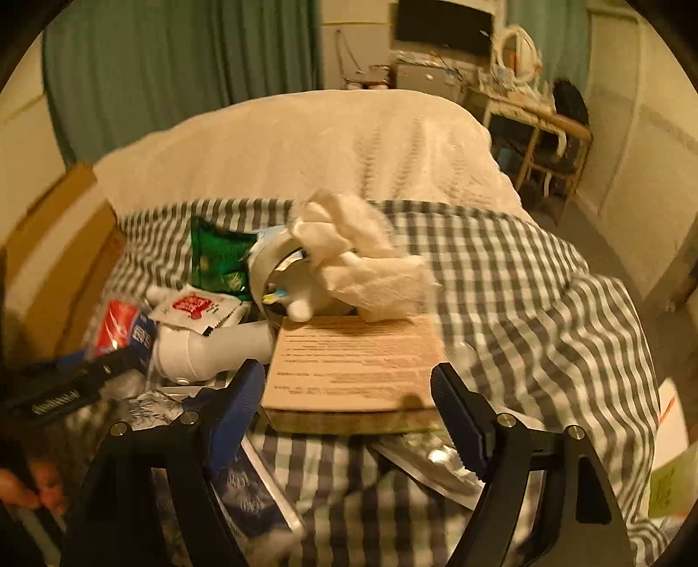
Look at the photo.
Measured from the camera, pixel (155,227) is 272 mm away.
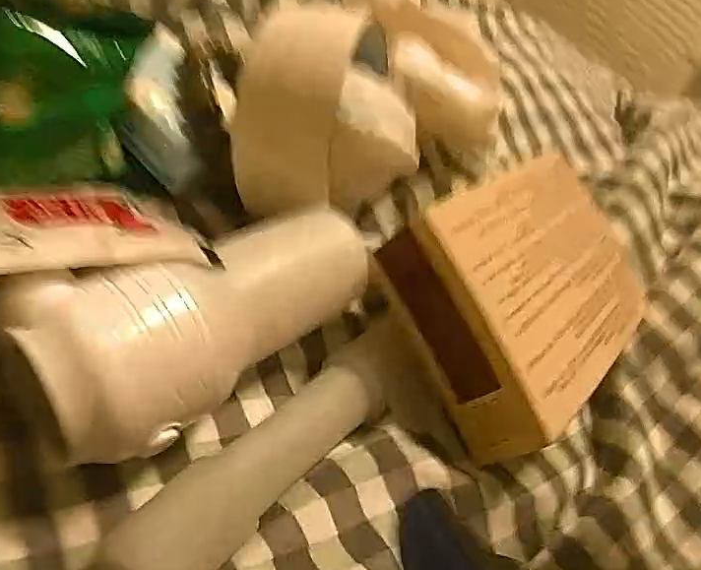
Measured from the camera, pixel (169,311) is 123 mm away.
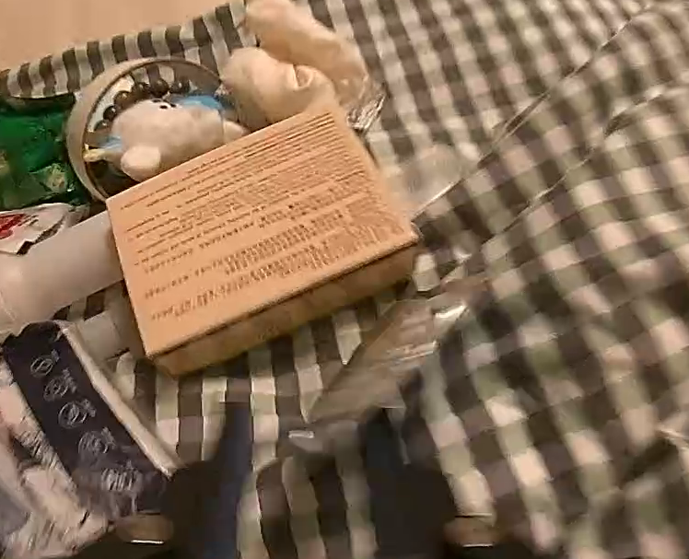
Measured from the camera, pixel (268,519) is 166 mm away.
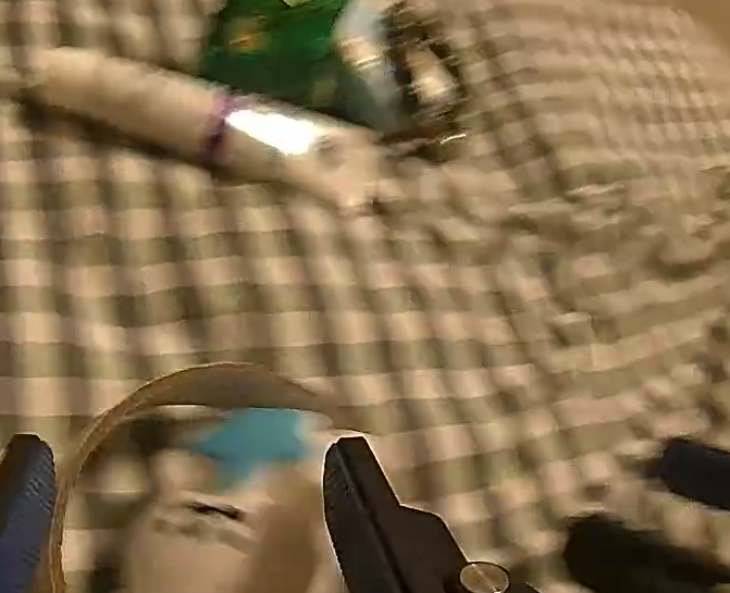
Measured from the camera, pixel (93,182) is 188 mm away.
